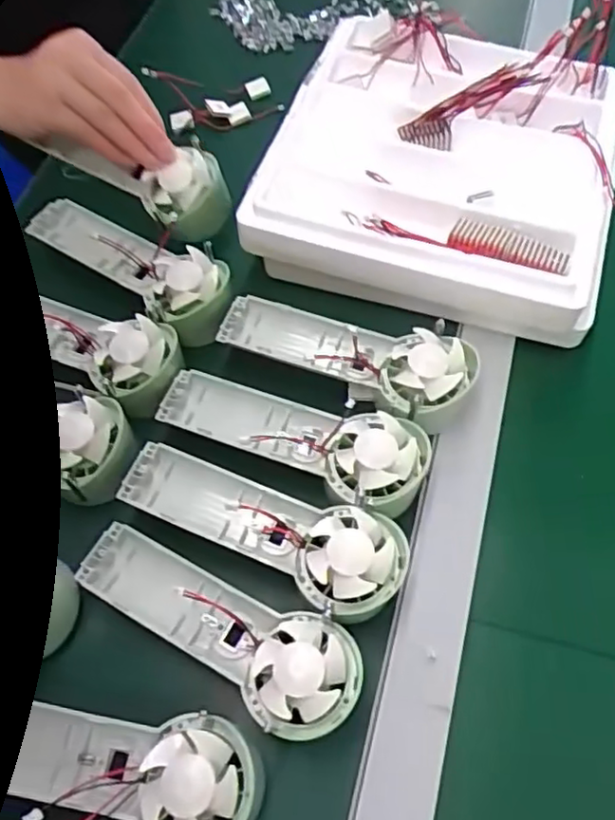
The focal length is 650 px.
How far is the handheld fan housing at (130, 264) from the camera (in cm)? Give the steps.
Endpoints: (47, 203), (220, 326)
Physical size ~ 16.2 cm
Size in pixels = sqrt((220 - 47)**2 + (326 - 203)**2) = 212 px
Depth = focal length * physical size / size in pixels = 650 * 16.2 / 212 = 49.7 cm
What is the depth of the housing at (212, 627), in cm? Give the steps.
Endpoints: (102, 533), (351, 713)
Physical size ~ 17.1 cm
Size in pixels = sqrt((351 - 102)**2 + (713 - 533)**2) = 307 px
Depth = focal length * physical size / size in pixels = 650 * 17.1 / 307 = 36.2 cm
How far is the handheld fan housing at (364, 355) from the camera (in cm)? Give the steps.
Endpoints: (233, 300), (466, 401)
Physical size ~ 17.3 cm
Size in pixels = sqrt((466 - 233)**2 + (401 - 300)**2) = 254 px
Depth = focal length * physical size / size in pixels = 650 * 17.3 / 254 = 44.3 cm
